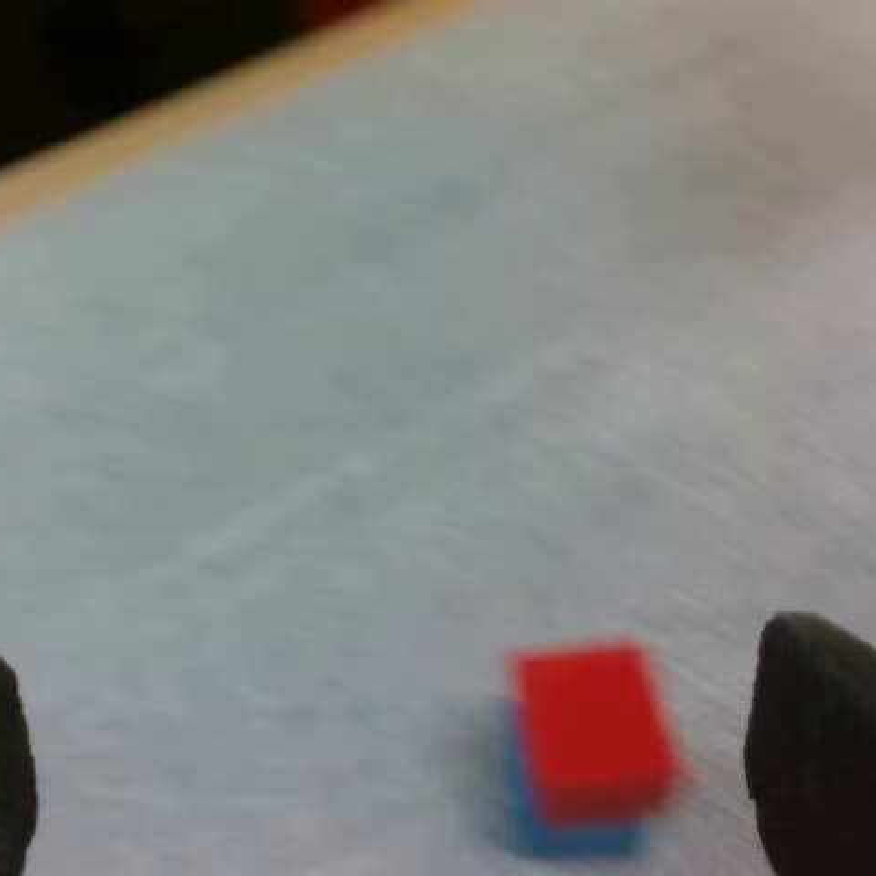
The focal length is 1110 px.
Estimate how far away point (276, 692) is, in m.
0.405
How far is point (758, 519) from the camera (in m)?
0.418
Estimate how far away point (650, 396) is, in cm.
45.8
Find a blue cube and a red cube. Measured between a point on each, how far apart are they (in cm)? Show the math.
Blue cube: pixel (537, 838), depth ≈ 34.3 cm
Red cube: pixel (601, 756), depth ≈ 31.1 cm
Difference in the image plane ≈ 3.6 cm
Depth difference = 34.3 − 31.1 = 3.2 cm
Total distance = √(difference in the image plane² + depth difference²) = √(3.6² + 3.2²) = 4.8 cm
